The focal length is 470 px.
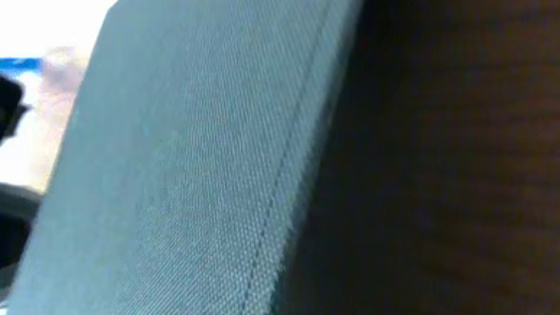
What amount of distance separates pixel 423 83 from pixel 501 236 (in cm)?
5.1

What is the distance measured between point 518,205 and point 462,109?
3.1cm

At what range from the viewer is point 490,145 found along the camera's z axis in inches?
4.59

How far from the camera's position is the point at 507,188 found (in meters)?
0.110

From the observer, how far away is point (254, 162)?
0.109m

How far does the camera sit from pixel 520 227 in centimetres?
10.6

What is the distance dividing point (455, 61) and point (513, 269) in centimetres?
5.9

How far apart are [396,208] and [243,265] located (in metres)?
0.059

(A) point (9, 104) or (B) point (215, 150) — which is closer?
(B) point (215, 150)

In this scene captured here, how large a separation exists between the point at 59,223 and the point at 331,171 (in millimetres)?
122

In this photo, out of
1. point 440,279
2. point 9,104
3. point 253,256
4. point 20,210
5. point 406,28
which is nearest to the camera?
point 253,256

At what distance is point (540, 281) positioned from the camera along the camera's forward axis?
100mm

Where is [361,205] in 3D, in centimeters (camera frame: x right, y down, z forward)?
(2.7, 1.6, 15.2)

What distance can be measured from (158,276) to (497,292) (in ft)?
0.285

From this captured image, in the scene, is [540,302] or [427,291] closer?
[540,302]

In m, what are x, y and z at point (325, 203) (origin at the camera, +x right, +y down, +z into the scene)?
(0.017, 0.017, 0.168)

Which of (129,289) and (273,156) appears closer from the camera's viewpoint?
(273,156)

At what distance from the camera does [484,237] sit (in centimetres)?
11.4

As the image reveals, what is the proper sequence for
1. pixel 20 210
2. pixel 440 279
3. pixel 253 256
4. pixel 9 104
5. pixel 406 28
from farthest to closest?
pixel 9 104, pixel 20 210, pixel 406 28, pixel 440 279, pixel 253 256

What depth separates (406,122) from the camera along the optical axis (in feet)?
0.464

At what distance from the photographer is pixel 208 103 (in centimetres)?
13.6

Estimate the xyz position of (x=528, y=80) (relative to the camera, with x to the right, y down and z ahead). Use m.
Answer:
(0.061, -0.019, 0.110)

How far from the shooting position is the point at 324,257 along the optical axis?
0.164 metres
